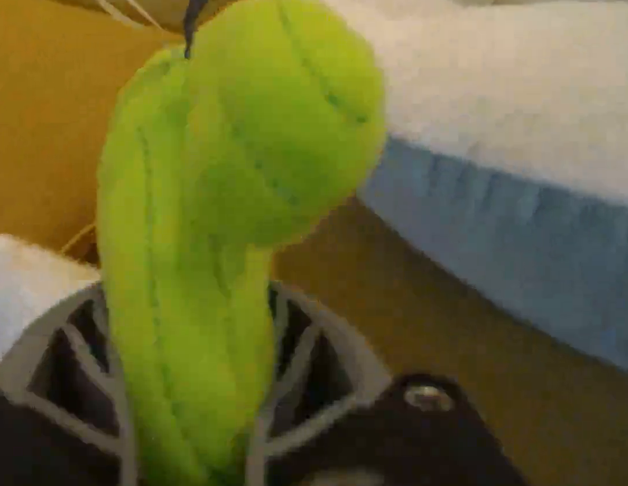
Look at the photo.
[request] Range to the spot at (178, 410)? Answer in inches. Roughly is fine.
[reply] Maybe 3 inches.
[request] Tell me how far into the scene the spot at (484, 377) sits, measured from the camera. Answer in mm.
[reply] The spot at (484, 377) sits about 315 millimeters away.
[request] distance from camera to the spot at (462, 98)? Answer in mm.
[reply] Maybe 229 millimeters.
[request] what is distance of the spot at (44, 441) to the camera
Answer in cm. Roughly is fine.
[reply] Roughly 7 centimeters.
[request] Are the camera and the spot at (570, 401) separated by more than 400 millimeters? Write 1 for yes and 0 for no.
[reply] 0
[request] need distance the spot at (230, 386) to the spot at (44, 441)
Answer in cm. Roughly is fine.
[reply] Looks like 3 centimeters.
